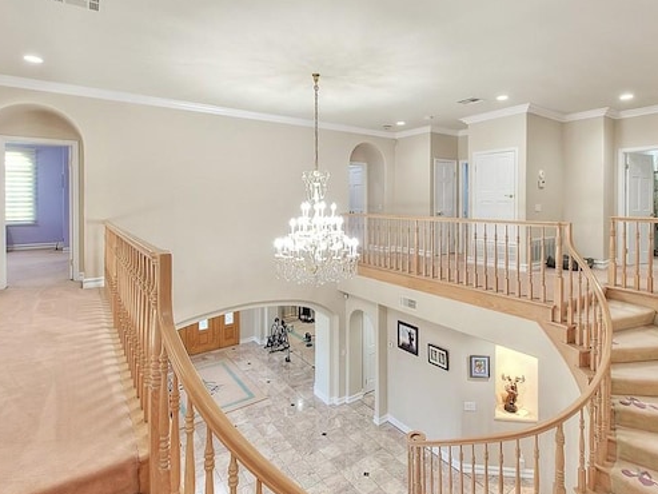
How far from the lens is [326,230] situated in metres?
4.82

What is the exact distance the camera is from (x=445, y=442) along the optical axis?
3.84 metres

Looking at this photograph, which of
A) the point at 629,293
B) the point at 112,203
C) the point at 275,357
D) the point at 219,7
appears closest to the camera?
the point at 219,7

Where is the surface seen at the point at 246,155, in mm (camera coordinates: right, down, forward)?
(-1401, -1557, 6959)

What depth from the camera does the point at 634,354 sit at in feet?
12.8

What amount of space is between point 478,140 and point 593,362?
4.60 m

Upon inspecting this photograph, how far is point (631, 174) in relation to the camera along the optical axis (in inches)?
267

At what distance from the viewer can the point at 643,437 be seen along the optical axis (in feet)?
10.3

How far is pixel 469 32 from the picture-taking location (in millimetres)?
3692

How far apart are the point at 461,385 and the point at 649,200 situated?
4.77m

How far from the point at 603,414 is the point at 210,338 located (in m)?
10.9

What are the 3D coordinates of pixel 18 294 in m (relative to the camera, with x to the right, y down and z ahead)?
(-3.83, 0.59, 5.11)

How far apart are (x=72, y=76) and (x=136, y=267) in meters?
3.89

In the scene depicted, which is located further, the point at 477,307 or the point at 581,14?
the point at 477,307

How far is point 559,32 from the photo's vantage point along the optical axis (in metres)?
3.68

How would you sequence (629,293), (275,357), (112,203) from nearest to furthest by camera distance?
(629,293) < (112,203) < (275,357)

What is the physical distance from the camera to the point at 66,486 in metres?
1.65

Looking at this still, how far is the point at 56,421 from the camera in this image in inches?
83.1

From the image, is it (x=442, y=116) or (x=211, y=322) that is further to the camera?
(x=211, y=322)

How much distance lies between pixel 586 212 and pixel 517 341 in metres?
3.56

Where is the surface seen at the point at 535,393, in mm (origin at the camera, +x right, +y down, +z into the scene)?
(3846, 2714, 7260)

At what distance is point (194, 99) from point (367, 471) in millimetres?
6381
